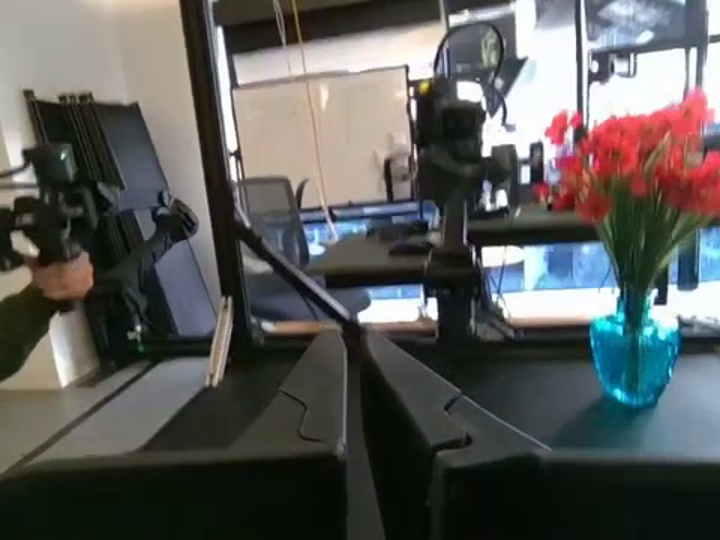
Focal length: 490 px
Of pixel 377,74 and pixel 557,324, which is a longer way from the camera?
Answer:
pixel 377,74
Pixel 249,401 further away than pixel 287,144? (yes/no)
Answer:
no
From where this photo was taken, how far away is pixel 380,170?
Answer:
3.56 m
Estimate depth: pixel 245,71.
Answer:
3.57 m
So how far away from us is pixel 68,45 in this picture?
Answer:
2.99 m
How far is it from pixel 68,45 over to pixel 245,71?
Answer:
1.18 m
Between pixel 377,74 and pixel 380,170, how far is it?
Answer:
0.67 m
